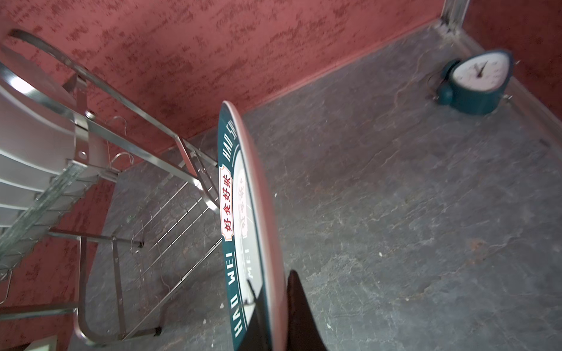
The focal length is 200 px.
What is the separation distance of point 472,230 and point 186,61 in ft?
2.128

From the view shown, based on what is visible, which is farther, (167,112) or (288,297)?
(167,112)

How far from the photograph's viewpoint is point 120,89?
1.712 feet

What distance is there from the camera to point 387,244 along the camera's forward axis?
34.4 cm

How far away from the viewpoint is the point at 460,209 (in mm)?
323

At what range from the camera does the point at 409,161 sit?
1.246ft

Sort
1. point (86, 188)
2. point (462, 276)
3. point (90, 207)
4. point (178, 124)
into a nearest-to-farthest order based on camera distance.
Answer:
point (86, 188)
point (462, 276)
point (178, 124)
point (90, 207)

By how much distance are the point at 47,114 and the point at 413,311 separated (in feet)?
1.665

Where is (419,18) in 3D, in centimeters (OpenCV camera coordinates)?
(33.8, -35.9, 48.4)

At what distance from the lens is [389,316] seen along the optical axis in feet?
1.011

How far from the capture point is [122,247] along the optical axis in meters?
0.616

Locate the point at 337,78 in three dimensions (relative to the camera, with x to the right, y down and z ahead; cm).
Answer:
(14.9, -23.9, 52.2)

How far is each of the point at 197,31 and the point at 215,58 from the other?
0.067 metres

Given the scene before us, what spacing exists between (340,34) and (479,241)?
479 millimetres

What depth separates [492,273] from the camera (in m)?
0.284

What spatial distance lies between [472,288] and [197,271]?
0.503 meters

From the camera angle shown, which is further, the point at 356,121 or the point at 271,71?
the point at 271,71

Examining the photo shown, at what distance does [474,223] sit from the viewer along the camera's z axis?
1.019 ft

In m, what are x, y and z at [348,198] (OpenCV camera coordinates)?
(0.132, 0.042, 0.399)

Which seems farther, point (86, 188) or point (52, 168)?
point (86, 188)

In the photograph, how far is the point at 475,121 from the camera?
1.178 ft

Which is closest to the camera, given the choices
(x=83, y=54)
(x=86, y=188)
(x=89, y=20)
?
(x=86, y=188)

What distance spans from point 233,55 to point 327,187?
0.379 metres
